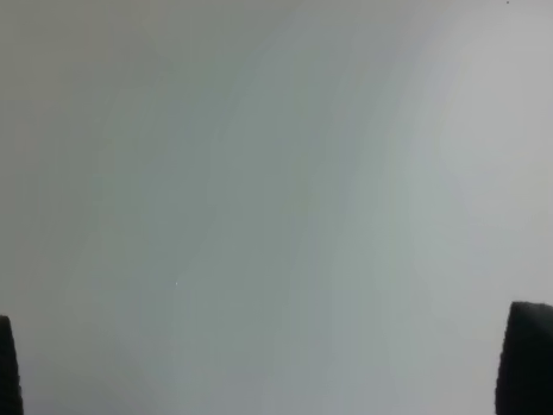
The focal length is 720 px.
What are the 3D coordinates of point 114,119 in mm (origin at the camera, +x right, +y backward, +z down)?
(-84, -372, -46)

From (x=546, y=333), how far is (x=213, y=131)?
0.284 m

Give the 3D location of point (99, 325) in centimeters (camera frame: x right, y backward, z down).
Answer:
(-7.5, -30.6, 5.0)

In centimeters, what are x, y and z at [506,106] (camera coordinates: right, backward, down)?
(12.7, -40.9, -5.6)

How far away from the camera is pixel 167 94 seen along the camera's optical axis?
387 millimetres

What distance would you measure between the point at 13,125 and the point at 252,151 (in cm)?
12.2

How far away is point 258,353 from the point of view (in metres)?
0.307

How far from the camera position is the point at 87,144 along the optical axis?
36.1cm

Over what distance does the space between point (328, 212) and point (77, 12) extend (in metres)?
0.192

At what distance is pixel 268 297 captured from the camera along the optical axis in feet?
1.059

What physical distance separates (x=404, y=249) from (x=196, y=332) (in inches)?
4.22

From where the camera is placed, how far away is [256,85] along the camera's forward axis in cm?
39.8

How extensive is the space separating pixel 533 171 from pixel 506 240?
49 millimetres

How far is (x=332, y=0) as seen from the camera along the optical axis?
1.464 ft

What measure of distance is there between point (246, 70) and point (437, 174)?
118 mm

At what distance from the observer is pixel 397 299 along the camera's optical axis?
0.330 meters

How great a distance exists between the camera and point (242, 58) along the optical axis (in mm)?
408

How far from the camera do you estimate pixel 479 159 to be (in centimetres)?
38.5

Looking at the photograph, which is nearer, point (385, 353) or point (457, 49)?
point (385, 353)
